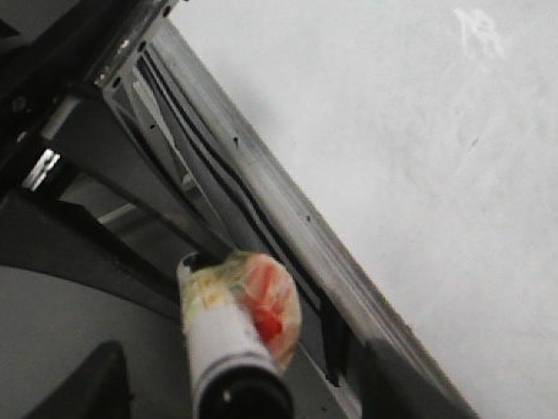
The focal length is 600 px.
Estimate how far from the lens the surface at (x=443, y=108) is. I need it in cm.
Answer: 22.8 cm.
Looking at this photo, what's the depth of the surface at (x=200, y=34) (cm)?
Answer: 33.4 cm.
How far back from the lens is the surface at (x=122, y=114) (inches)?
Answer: 7.2 in.
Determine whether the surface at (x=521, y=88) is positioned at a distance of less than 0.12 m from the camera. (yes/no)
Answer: No.
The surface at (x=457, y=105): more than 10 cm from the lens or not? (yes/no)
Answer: Yes.
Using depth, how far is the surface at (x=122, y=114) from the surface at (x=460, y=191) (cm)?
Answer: 12.3 cm.
